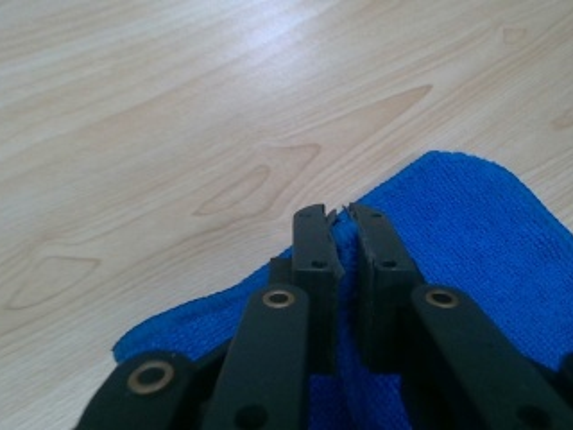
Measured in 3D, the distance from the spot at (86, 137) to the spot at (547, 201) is 20.1 cm.
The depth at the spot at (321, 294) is 7.9 cm.
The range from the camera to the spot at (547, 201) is 16.5 cm.
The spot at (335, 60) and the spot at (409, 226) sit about 10.4 cm from each other.
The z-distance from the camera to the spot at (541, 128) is 18.5 cm.
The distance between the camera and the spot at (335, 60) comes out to 20.1 cm.
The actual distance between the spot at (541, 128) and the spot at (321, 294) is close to 16.9 cm.
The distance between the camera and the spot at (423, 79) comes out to 19.7 cm.
